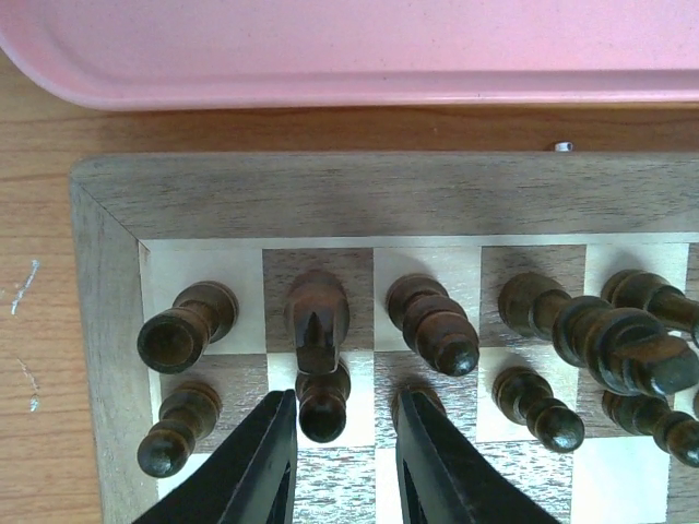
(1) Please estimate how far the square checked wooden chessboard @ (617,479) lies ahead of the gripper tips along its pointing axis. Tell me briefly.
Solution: Roughly 0.019 m ahead of the tips.
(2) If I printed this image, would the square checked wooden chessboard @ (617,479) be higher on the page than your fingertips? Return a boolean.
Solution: False.
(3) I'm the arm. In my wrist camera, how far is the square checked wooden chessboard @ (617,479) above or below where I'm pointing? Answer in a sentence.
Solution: I'd say 0.045 m down.
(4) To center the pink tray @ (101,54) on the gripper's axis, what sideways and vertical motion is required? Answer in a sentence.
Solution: It's 0.076 m left and 0.075 m up in the gripper's frame.
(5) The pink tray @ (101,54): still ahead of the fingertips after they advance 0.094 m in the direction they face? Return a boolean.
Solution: false
